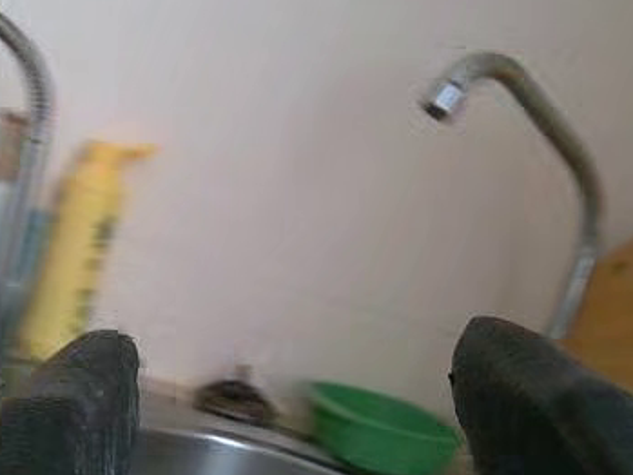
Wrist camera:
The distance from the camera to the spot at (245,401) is 25.3 inches.
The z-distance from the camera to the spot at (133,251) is 25.5 inches.
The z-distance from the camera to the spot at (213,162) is 26.3 inches.
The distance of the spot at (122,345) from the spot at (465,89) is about 19.9 inches.
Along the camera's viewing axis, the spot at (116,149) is 24.5 inches out.
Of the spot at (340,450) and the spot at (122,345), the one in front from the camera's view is the spot at (122,345).
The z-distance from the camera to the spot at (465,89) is 22.3 inches.
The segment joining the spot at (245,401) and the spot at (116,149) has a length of 9.7 inches.
